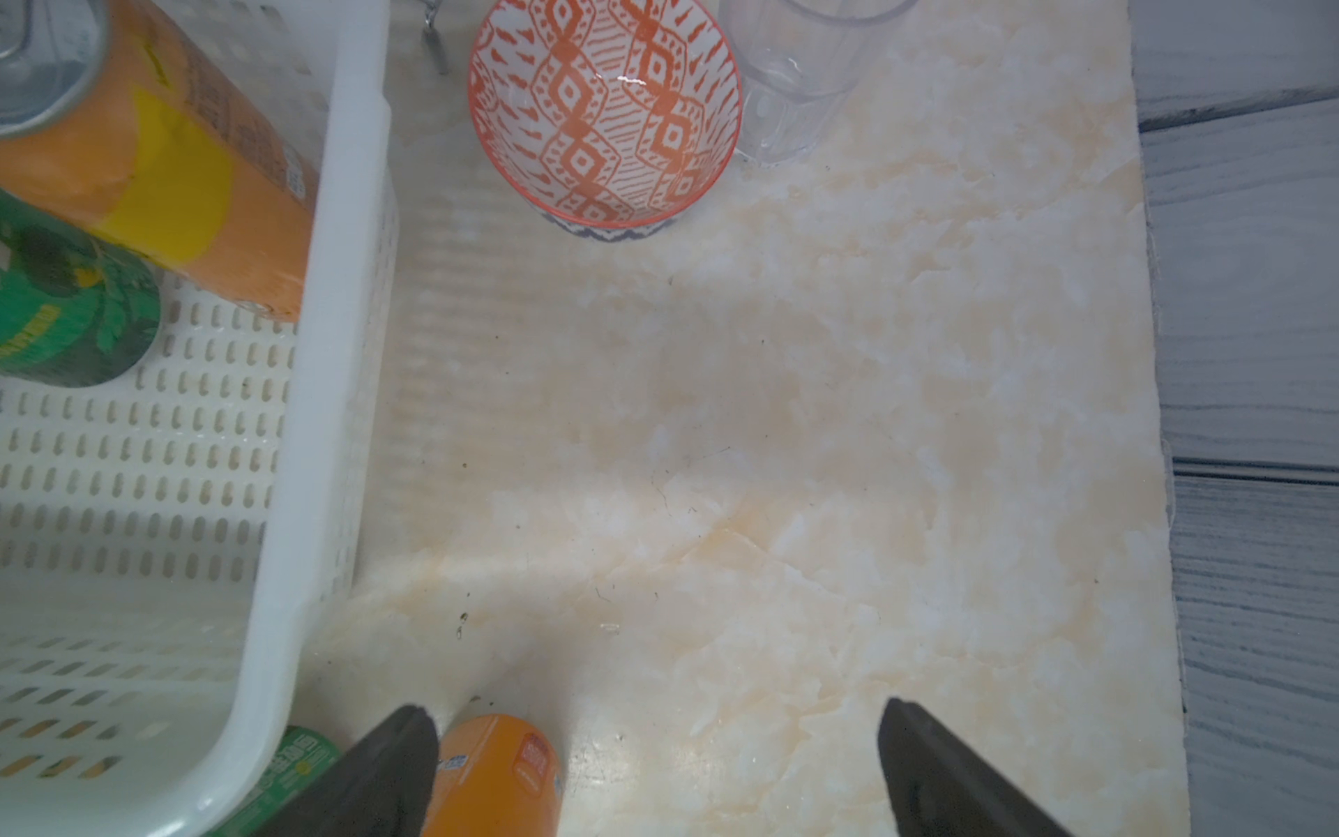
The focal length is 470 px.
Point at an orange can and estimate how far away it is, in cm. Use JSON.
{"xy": [137, 146], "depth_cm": 12.6}
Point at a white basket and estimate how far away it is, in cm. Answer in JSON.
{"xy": [183, 478], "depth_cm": 21.5}
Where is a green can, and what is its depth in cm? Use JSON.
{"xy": [304, 754], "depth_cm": 19.4}
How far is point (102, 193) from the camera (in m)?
0.13
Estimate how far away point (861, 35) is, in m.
0.18
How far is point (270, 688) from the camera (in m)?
0.12
